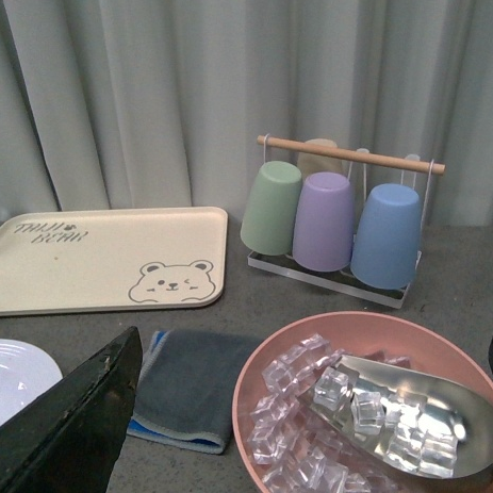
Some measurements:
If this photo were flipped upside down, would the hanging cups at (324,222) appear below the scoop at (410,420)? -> yes
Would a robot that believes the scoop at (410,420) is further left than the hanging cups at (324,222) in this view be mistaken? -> yes
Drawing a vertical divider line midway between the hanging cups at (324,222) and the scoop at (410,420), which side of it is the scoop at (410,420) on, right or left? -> right
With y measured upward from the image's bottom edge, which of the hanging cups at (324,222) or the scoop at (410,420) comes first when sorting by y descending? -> the hanging cups
